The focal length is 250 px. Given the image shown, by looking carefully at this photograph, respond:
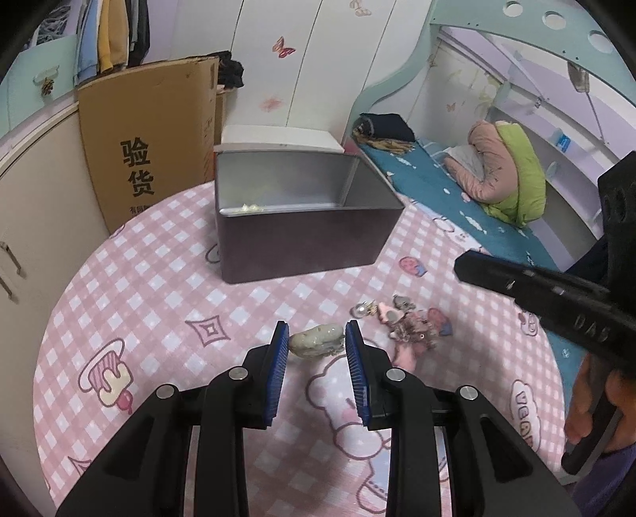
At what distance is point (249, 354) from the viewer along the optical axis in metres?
0.095

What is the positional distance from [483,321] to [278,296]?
0.717 feet

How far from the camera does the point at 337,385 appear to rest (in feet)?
0.506

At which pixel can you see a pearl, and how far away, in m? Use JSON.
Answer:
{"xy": [361, 310], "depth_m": 0.194}

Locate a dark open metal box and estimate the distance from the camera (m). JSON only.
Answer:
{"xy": [301, 222], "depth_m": 0.162}

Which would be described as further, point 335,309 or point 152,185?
point 152,185

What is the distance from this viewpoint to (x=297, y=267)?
0.654 feet

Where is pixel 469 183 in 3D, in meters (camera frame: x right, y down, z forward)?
(0.894, -0.495, 1.211)

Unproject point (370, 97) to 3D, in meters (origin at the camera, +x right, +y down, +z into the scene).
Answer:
(0.319, -1.054, 1.249)

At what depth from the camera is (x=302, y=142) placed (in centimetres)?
119.1

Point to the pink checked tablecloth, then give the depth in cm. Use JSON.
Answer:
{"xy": [131, 286], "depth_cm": 15.9}

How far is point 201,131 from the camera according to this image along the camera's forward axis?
616 millimetres

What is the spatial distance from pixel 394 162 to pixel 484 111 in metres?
1.205

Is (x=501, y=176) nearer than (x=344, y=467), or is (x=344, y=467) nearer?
(x=344, y=467)

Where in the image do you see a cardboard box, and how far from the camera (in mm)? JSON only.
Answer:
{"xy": [151, 139], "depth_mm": 552}

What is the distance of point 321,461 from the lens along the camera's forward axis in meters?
0.117

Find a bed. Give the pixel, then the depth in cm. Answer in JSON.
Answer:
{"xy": [456, 186], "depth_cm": 126.7}

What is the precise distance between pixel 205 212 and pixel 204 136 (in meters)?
0.621

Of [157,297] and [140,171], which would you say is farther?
[140,171]

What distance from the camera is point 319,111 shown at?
51.17 inches

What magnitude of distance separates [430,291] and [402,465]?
8.37 inches

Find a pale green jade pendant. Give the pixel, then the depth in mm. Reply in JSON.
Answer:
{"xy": [317, 341], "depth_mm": 130}

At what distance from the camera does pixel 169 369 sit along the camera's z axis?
131 mm
